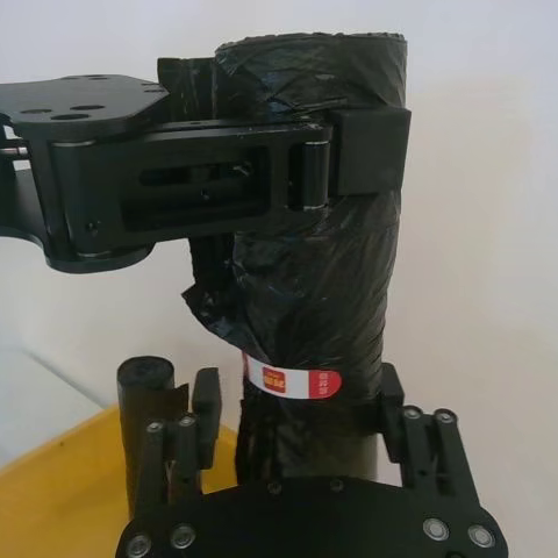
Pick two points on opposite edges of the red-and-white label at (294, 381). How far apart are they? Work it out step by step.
Actual size ≈ 2.9 cm
Edge pixels: (247, 373), (338, 390)
Apparent size = √((338 - 247)² + (390 - 373)²) = 93 px
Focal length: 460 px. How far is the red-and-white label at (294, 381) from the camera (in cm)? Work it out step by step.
Depth = focal length × actual size / apparent size = 460 × 2.9 / 93 = 14.3 cm
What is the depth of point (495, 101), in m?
0.25
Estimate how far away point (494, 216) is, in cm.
27.0
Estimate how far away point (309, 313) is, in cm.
12.9
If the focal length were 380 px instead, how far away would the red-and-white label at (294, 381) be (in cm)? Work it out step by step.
Depth = focal length × actual size / apparent size = 380 × 2.9 / 93 = 11.8 cm
